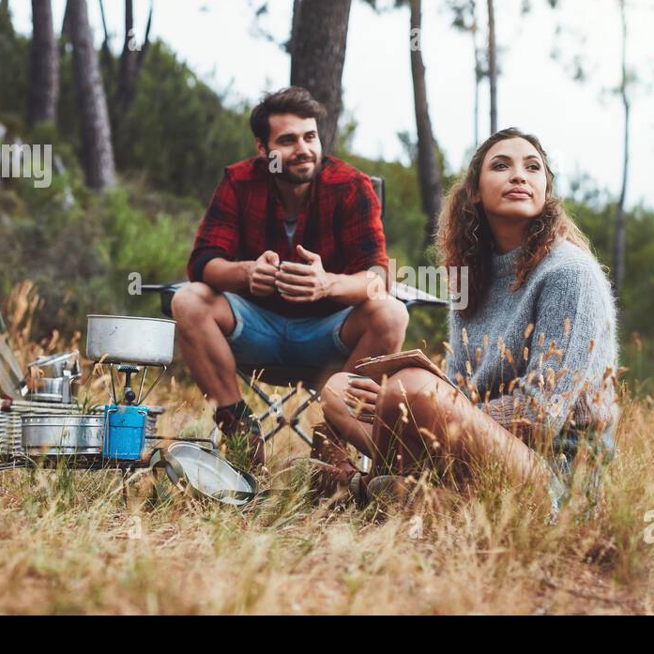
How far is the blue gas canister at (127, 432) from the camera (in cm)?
263.7
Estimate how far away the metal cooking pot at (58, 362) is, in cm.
299.0
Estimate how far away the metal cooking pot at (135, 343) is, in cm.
271.3
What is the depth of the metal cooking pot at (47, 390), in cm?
291.4
